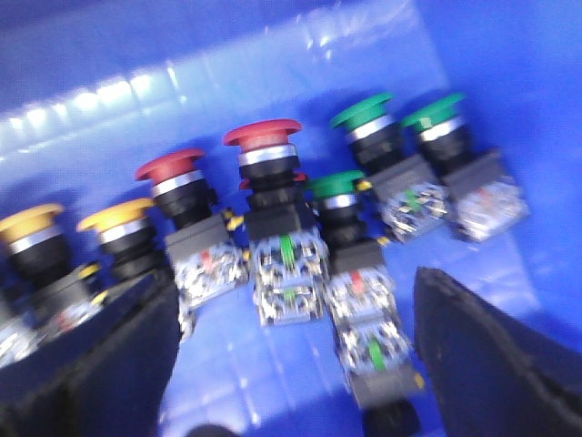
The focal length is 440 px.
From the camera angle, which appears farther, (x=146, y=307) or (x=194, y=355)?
(x=194, y=355)

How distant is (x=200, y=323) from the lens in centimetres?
24.9

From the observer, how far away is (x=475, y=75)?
24.5 centimetres

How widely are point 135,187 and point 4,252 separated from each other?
0.225 feet

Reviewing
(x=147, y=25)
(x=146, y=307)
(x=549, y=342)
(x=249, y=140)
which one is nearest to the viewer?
(x=549, y=342)

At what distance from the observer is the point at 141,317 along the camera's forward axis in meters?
0.094

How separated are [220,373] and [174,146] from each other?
5.09 inches

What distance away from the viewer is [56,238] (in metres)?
0.222

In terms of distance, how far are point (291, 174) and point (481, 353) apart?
131mm

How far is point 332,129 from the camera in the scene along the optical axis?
26.2cm

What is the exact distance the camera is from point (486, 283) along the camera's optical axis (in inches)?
10.40

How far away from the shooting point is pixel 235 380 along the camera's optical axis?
248 mm

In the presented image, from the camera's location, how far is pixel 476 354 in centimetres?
8.7

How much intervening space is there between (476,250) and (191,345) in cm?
17.3

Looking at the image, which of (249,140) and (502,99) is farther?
(502,99)

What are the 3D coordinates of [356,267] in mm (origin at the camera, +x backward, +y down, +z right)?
(-230, 36, 33)

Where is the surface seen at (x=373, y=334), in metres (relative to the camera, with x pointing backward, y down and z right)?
(-0.229, 0.070, 0.042)

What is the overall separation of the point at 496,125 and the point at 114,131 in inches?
8.26

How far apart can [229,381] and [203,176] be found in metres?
0.115

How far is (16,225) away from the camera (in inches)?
8.31

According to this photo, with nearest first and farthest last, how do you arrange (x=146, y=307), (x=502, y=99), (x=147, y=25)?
(x=146, y=307) → (x=502, y=99) → (x=147, y=25)

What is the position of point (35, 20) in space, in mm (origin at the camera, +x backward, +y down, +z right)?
(-250, -99, -143)

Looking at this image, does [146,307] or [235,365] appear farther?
[235,365]
